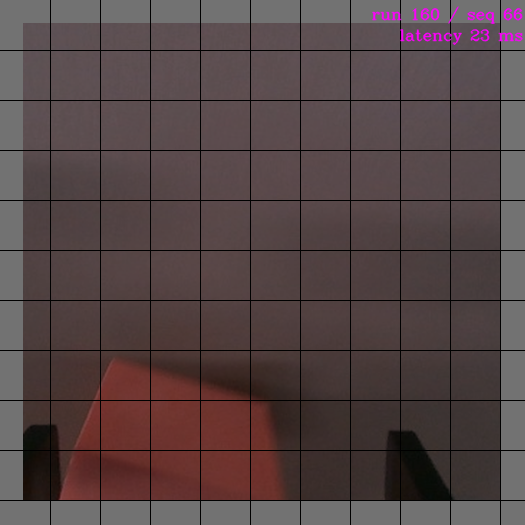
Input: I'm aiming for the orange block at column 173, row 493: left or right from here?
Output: left
